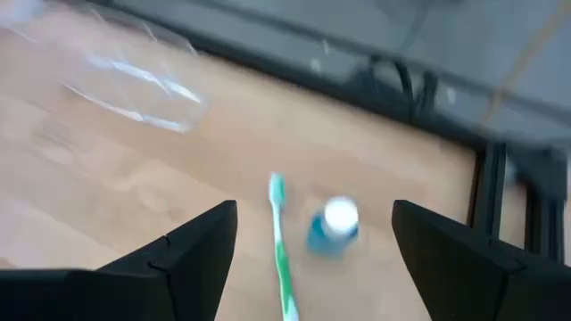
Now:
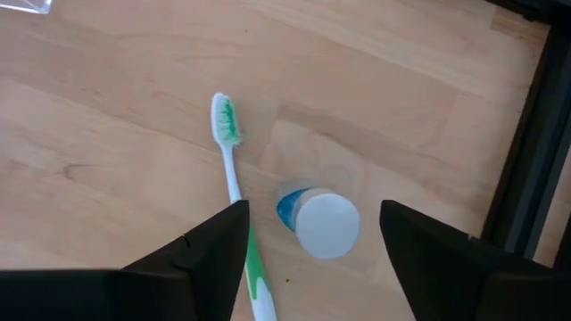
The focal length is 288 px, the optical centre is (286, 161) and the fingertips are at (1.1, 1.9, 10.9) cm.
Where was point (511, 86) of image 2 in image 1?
[461, 186]
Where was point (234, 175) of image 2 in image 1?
[278, 223]
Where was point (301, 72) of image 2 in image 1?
[324, 168]
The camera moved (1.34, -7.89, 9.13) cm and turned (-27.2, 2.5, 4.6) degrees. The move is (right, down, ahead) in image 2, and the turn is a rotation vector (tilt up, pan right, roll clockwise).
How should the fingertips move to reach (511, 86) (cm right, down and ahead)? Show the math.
In image 1: (461, 186)
Lens distortion: small
Without the rotation = (461, 186) rotated by (27.2, -2.5, -4.6) degrees = (454, 29)
Shift in x = 454 − 511 = -57 px
Pixels from centre = 454 − 286 = 168 px
Depth = (focal length × move right − pixels from centre × move ahead) / shift = (288 × 1.34 − 168 × 9.13) / (-57) = (385.92 − 1533.84) / (-57) = -1147.92 / (-57) = 20.1 cm
Right of the camera ≈ 16.0 cm
Down from the camera ≈ -5.3 cm
Offset = (right, down, depth) − fingertips = (16.0, -5.3, 20.1) − (1.1, 1.9, 10.9) = (14.9, -7.2, 9.2) cm
Between the fingers? no
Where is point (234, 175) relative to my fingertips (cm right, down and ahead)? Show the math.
In image 1: (278, 223)
Lens distortion: small
Without the rotation = (278, 223) rotated by (27.2, -2.5, -4.6) degrees = (264, 85)
Shift in y = 85 − 175 = -90 px
Pixels from centre = 85 − 161 = -76 px
Depth = (focal length × move down − pixels from centre × move ahead) / shift = (288 × (-7.89) − (-76) × 9.13) / (-90) = (-2272.32 − (-693.88)) / (-90) = -1578.44 / (-90) = 17.5 cm
Right of the camera = (x − centre x) × depth / focal length = (234 − 286) × 17.5 / 288 = -3.2 cm
Down from the camera = (y − centre y) × depth / focal length = (175 − 161) × 17.5 / 288 = 0.9 cm
Offset = (right, down, depth) − fingertips = (-3.2, 0.9, 17.5) − (1.1, 1.9, 10.9) = (-4.3, -1.0, 6.6) cm
Between the fingers? no
